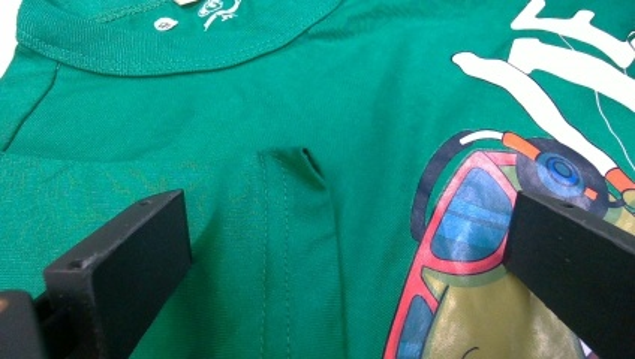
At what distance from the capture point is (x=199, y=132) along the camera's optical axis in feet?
0.347

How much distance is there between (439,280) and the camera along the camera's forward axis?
0.082m

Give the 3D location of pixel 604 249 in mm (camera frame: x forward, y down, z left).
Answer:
(60, 13, -54)

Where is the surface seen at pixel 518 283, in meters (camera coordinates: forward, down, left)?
(0.082, 0.027, -0.051)

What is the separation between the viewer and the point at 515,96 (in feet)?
0.359

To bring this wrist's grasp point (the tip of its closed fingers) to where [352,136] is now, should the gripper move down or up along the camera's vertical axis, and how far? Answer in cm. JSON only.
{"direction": "up", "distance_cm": 2.1}

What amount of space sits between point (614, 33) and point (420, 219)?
0.376 ft

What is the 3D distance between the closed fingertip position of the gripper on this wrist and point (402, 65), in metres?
0.054

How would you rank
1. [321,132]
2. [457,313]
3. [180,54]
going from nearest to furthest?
[457,313]
[321,132]
[180,54]

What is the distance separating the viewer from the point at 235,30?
0.135 metres

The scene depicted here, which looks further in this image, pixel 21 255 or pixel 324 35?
pixel 324 35

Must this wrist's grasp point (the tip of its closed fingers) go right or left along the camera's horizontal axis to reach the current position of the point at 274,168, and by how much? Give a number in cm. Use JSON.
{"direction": "left", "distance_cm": 2.2}

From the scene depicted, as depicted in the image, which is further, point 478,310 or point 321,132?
point 321,132

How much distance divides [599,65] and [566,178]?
0.054m

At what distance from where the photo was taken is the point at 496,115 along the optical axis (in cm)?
10.5

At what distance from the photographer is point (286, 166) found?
3.87 inches

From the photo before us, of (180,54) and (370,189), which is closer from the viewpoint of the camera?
(370,189)

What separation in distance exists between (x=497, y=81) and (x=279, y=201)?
87 millimetres

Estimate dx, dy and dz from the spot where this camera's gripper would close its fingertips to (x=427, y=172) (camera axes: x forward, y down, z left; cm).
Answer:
(-1.7, -0.9, -2.3)

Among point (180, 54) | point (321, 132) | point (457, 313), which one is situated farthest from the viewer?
point (180, 54)

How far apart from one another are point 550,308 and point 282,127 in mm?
86

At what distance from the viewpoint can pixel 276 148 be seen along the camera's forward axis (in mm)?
101

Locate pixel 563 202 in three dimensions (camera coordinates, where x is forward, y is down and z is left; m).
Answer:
(0.074, 0.005, -0.057)

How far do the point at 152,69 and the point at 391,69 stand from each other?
0.089 m

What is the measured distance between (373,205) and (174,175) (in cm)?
6.0

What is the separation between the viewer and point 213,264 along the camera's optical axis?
0.086 metres

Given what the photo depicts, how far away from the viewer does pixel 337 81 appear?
0.383 ft
